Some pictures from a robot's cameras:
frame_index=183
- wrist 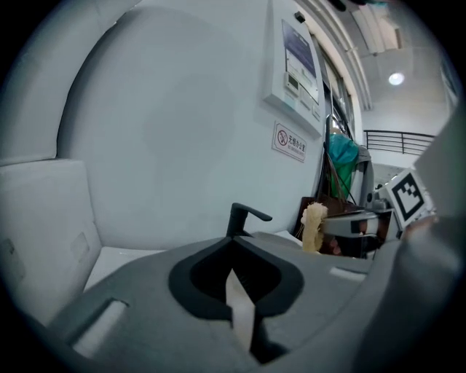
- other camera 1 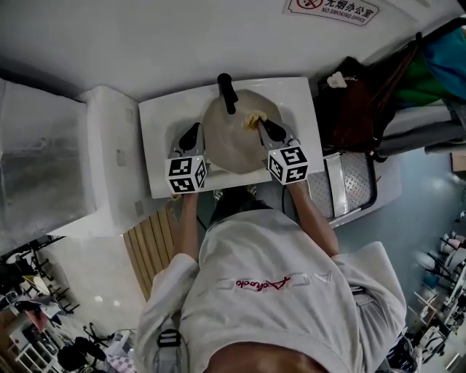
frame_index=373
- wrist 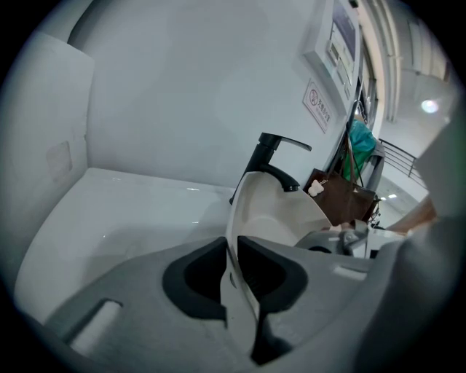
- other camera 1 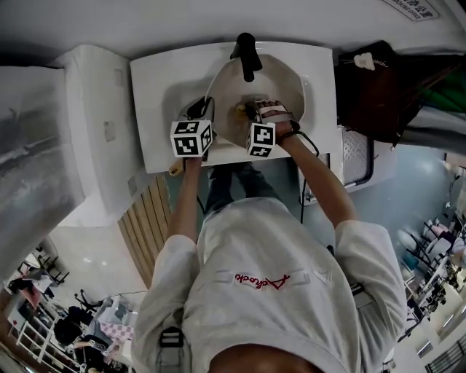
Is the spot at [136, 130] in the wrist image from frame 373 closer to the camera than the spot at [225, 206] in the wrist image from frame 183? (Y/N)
Y
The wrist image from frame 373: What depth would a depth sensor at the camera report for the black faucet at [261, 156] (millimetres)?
211 millimeters
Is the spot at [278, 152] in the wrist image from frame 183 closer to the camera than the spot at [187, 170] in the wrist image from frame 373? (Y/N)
N
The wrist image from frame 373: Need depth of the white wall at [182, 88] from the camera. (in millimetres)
174 millimeters
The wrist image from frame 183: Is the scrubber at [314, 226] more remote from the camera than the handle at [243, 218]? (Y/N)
N
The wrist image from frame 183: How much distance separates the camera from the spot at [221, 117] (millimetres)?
292 millimeters
